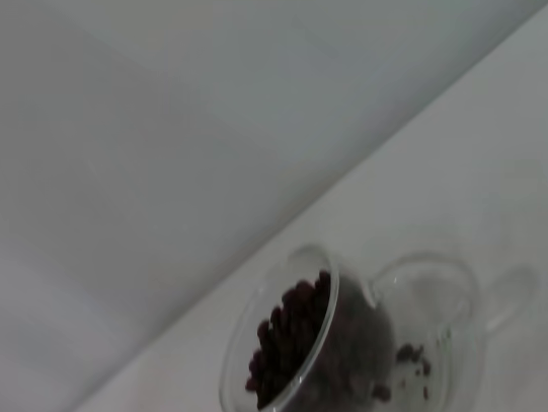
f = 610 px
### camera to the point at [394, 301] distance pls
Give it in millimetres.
~374 millimetres.

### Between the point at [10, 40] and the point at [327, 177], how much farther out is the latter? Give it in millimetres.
~82 millimetres.

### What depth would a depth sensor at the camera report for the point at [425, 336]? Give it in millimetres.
~338 millimetres.

